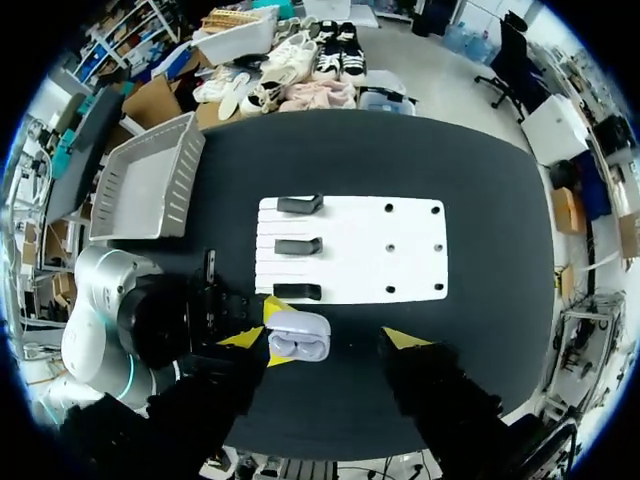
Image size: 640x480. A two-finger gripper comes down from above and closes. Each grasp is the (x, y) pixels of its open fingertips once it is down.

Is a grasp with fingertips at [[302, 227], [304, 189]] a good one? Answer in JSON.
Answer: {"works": true}

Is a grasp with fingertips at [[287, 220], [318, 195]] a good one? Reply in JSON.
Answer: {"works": false, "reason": "slips"}

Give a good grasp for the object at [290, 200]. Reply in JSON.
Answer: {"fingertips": [[301, 222], [302, 194]]}

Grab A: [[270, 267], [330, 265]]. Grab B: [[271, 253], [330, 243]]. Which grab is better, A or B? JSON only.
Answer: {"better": "B", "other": "misses"}

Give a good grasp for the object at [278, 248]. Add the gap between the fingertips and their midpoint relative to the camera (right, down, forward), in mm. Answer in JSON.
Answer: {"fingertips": [[300, 234], [300, 263]], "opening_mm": 42, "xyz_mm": [-35, -4, 302]}

